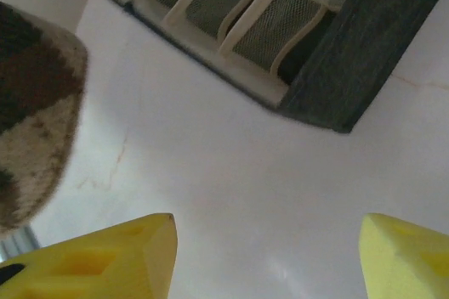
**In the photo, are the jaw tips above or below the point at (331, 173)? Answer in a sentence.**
The jaw tips appear below the point at (331, 173) in the photo.

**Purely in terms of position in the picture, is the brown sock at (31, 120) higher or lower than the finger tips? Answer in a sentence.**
In the picture, the brown sock at (31, 120) appears higher than the finger tips.

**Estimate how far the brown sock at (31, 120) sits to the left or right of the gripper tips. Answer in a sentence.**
For the fingers to line up with the brown sock at (31, 120), the hand should shift 2.1 inches to the left.

